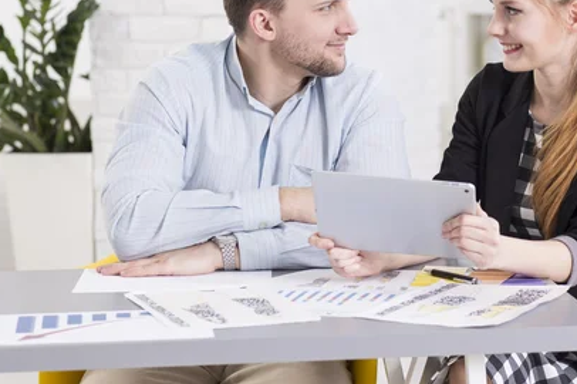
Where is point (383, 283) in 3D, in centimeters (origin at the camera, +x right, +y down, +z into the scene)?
(15, 15, 206)

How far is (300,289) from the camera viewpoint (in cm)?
204

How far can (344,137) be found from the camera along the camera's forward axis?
8.20 feet

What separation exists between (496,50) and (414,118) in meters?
3.29

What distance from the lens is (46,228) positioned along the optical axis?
481cm

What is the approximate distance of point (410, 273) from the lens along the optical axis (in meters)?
2.13

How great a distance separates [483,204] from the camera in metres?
2.39

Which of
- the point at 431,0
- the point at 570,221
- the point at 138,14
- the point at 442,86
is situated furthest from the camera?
the point at 442,86

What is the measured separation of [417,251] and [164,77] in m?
0.72

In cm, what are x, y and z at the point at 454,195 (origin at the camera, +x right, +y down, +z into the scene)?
(24, 1, 188)

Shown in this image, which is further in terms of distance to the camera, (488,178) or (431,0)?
(431,0)

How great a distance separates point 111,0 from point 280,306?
279 centimetres

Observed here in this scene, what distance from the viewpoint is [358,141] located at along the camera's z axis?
8.12 ft

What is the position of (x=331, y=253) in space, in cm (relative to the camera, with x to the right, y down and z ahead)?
(7, 10, 207)

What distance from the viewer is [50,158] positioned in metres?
4.75

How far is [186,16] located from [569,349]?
9.44ft

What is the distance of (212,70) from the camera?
8.15ft

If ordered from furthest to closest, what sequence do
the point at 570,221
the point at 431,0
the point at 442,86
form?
the point at 442,86 → the point at 431,0 → the point at 570,221

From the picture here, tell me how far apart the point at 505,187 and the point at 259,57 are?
545 millimetres

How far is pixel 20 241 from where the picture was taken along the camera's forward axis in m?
4.85

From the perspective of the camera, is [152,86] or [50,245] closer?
[152,86]

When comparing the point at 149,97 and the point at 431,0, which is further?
the point at 431,0

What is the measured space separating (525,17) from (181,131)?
2.24ft
